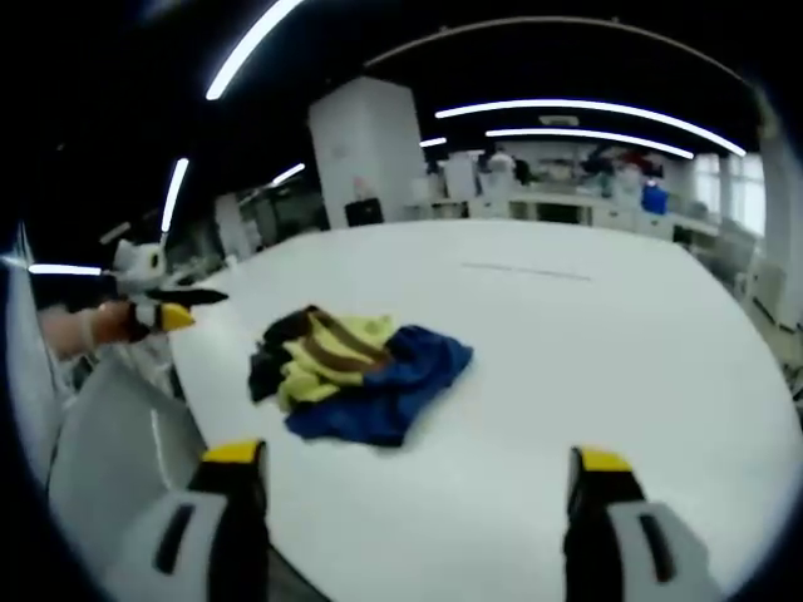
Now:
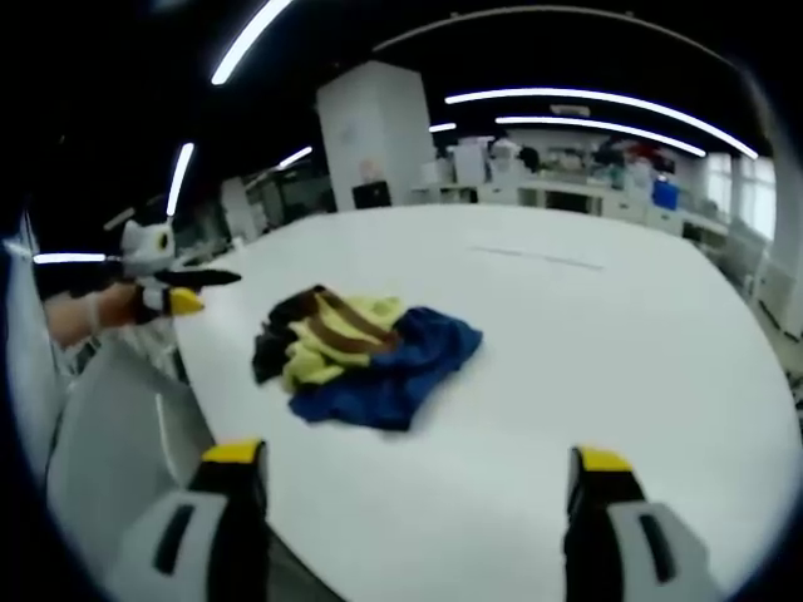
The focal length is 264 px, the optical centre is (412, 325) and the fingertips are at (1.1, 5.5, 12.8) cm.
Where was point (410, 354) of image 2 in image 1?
[402, 371]
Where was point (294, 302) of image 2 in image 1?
[288, 322]
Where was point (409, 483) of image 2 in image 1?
[404, 496]
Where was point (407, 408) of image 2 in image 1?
[400, 424]
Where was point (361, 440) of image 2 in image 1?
[357, 456]
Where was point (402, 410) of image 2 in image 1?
[395, 427]
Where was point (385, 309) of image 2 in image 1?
[377, 328]
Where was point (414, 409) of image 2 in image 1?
[407, 425]
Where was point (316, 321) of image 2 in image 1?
[310, 341]
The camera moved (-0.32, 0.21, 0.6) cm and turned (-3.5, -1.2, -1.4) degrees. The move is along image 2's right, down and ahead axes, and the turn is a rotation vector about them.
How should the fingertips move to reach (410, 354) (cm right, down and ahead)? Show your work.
In image 1: (402, 371)
Lens distortion: small
With the camera's turn undone = (402, 371) rotated by (3.5, 1.2, 1.4) degrees = (407, 354)
Parallax in x = 407 - 410 = -3 px, too small to triangulate
Estimated depth ≈ 24.3 cm
Right of the camera = (x - centre x) * depth / focal length = (410 - 412) * 24.3 / 264 = -0.2 cm
Down from the camera = (y - centre y) * depth / focal length = (354 - 325) * 24.3 / 264 = 2.7 cm
From the fingertips = (right, down, depth) - fingertips = (-0.2, 2.7, 24.3) - (1.1, 5.5, 12.8) = (-1.3, -2.8, 11.5) cm
Would closing now pinch that exact spot? no
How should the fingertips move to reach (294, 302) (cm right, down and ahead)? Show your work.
In image 1: (288, 322)
Lens distortion: small
With the camera's turn undone = (288, 322) rotated by (3.5, 1.2, 1.4) degrees = (295, 303)
Parallax in x = 295 - 294 = 1 px, too small to triangulate
Estimated depth ≈ 31.6 cm
Right of the camera ≈ -15.3 cm
Down from the camera ≈ -3.0 cm
From the fingertips = (right, down, depth) - fingertips = (-15.3, -3.0, 31.6) - (1.1, 5.5, 12.8) = (-16.4, -8.5, 18.8) cm
Would closing now pinch that exact spot? no
